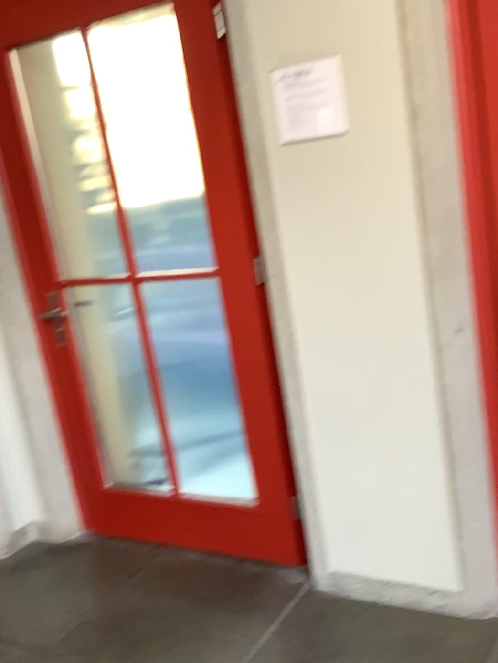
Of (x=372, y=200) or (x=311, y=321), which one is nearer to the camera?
(x=372, y=200)

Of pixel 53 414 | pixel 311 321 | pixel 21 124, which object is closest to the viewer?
pixel 311 321

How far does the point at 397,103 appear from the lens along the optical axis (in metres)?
2.08

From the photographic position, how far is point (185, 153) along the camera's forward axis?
255cm

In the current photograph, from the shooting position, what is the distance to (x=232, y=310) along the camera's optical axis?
2.63m

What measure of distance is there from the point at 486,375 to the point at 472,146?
2.11 ft

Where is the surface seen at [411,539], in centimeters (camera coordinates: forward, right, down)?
(244, 52, 66)

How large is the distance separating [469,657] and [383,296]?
1.06m

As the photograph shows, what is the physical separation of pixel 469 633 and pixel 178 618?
0.95 metres

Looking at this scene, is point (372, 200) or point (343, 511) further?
point (343, 511)

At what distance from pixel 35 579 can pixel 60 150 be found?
172 centimetres

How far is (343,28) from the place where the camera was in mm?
2093

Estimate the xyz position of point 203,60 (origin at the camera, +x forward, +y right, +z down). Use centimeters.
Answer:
(241, -14, -85)

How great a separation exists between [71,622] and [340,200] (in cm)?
171

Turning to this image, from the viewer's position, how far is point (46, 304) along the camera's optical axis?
310 cm

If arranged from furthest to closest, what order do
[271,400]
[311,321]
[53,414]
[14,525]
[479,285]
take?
[14,525]
[53,414]
[271,400]
[311,321]
[479,285]

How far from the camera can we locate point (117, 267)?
323cm

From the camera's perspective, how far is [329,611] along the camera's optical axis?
2521mm

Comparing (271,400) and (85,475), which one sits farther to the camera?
(85,475)

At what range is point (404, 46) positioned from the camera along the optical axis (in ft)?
6.55

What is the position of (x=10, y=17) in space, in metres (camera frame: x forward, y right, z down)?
(2.77, -0.85, -1.12)

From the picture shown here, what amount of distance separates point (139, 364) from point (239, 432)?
1.70 ft

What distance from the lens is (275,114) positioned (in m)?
2.26
